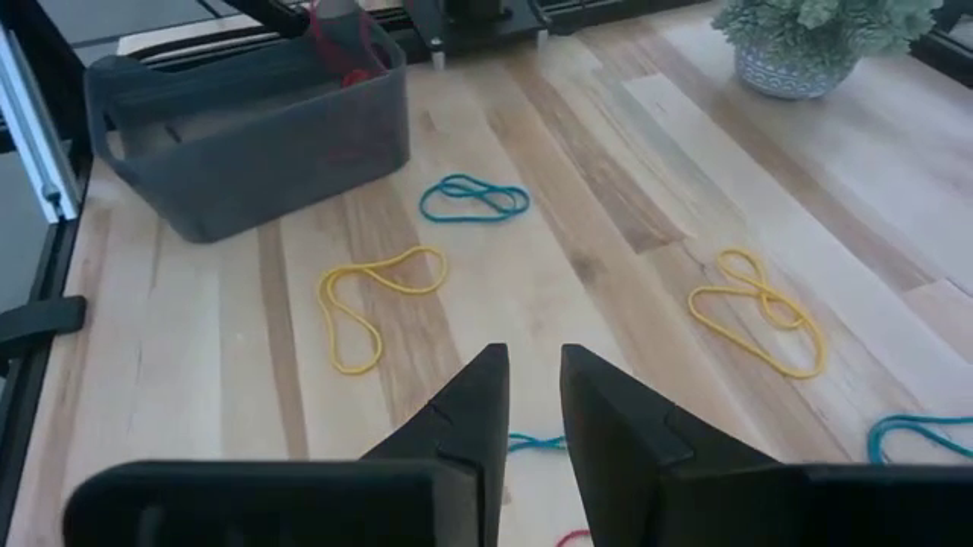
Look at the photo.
The shallow dark grey plastic bin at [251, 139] lies ahead of the gripper tips, along the gripper axis, by 22cm.
The left/right gap between the gripper fingers and the shallow dark grey plastic bin measures 16cm to the left.
